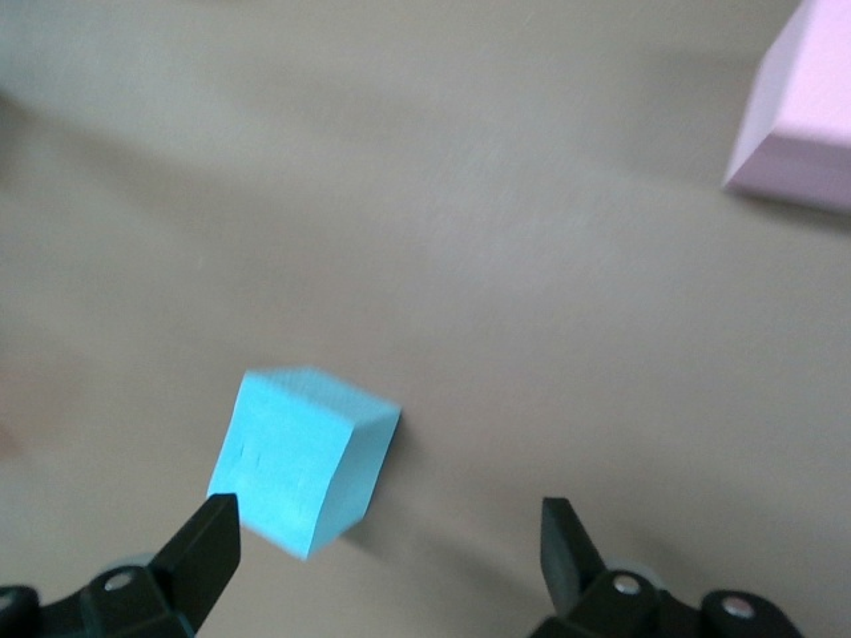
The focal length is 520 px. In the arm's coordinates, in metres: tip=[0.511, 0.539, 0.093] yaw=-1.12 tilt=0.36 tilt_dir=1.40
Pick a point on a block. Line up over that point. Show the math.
Block: at (309, 437)
Spot straight below the gripper: (467, 453)
Offset right in the image ≈ -0.059 m
Offset up in the image ≈ 0.014 m
Image right, in the arm's axes = (cos(yaw), sin(yaw)) = (cos(-1.12), sin(-1.12)) = (0.436, -0.900)
Image up, in the arm's axes = (-sin(yaw), cos(yaw)) = (0.900, 0.436)
Move = offset right · image right + offset up · image up = -0.059 · (0.436, -0.900) + 0.014 · (0.900, 0.436) = (-0.013, 0.059) m
Target = tip + move = (0.511, 0.539) + (-0.013, 0.059) = (0.498, 0.598) m
Distance to move = √((-0.013)² + 0.059²) = 0.060 m
Lined up already (within 0.02 m)? 0.060 ≥ 0.02, so no
